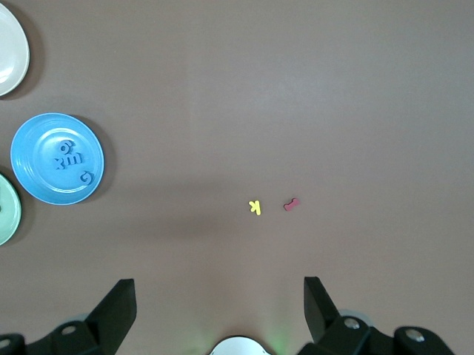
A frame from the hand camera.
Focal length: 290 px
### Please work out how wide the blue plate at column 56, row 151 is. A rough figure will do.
20cm

